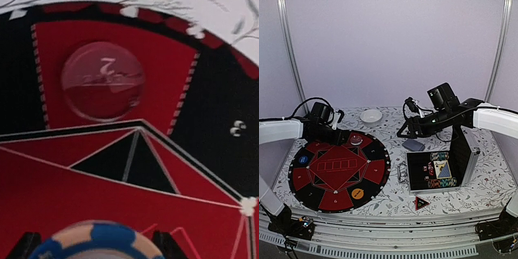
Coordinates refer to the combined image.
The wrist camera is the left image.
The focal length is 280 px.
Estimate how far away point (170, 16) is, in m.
0.227
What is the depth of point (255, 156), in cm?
20.0
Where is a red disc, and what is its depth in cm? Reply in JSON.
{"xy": [102, 82], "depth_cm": 20.2}
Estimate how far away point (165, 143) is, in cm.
20.0
